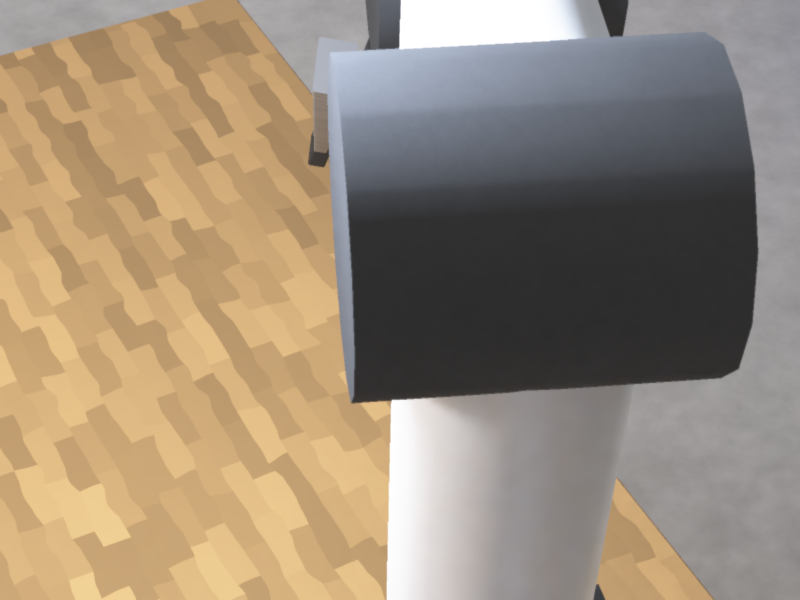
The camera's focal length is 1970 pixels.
The scene depth at the surface at (526,457) is 61.6cm.
The surface at (631,15) lies at a distance from the surface at (309,395) of about 194.6cm.
The direct distance between the surface at (584,289) and the surface at (588,494) works out to 13.0cm.
The distance from the camera to the surface at (588,494) is 65.1cm.
The surface at (309,395) appears at a camera distance of 120.6cm.
The surface at (584,289) is at a depth of 54.1cm.
The range from the camera to the surface at (189,401) is 120.2cm.
